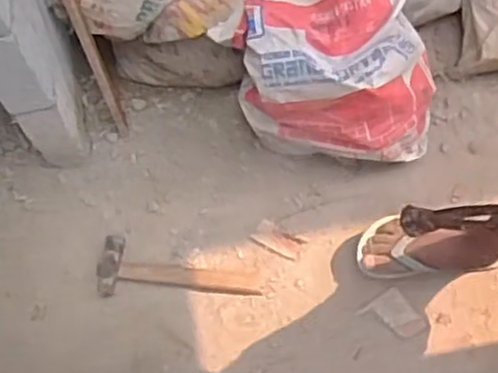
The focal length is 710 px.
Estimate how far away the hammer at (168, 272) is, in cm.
126.2
